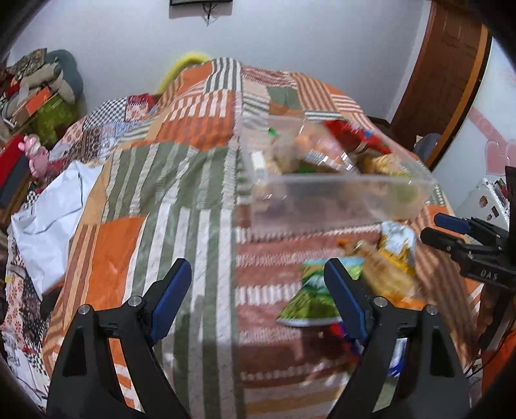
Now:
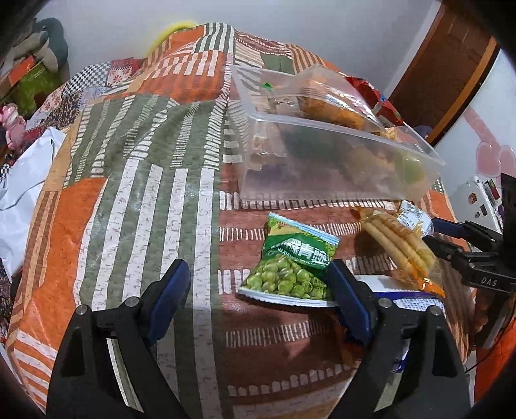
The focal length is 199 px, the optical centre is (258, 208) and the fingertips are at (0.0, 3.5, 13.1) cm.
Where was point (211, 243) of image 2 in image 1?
[230, 268]
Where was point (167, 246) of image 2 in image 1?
[197, 271]
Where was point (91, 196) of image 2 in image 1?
[131, 232]
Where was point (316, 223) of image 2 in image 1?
[313, 250]
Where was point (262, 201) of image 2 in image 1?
[269, 234]
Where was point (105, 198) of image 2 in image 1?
[145, 235]
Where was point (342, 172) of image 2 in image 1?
[337, 205]
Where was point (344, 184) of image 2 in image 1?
[339, 215]
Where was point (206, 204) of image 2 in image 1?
[225, 238]
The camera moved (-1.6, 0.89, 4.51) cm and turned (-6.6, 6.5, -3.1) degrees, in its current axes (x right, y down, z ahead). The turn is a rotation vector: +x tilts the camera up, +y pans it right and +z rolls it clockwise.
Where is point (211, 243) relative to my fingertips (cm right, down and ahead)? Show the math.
Same point in image 1: (230, 268)
Lens distortion: small
With the camera's turn undone = (230, 268) rotated by (6.6, -6.5, 3.1) degrees = (205, 243)
Parallax in x = 205 - 211 = -6 px, too small to triangulate
Depth ≈ 13.9 cm
Right of the camera = (x - centre x) × depth / focal length = (211 - 258) × 13.9 / 199 = -3.3 cm
Down from the camera = (y - centre y) × depth / focal length = (243 - 208) × 13.9 / 199 = 2.4 cm
Offset = (right, down, depth) - fingertips = (-3.3, 2.4, 13.9) - (0.0, 3.5, 13.1) = (-3.3, -1.1, 0.8) cm
Between the fingers? maybe
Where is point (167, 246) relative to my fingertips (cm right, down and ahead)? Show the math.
Same point in image 1: (197, 271)
Lens distortion: small
With the camera's turn undone = (197, 271) rotated by (6.6, -6.5, 3.1) degrees = (171, 245)
Parallax in x = 171 - 167 = 4 px, too small to triangulate
Depth ≈ 13.0 cm
Right of the camera ≈ -6.5 cm
Down from the camera ≈ 2.8 cm
Offset = (right, down, depth) - fingertips = (-6.5, 2.8, 13.0) - (0.0, 3.5, 13.1) = (-6.5, -0.7, -0.1) cm
Between the fingers? no
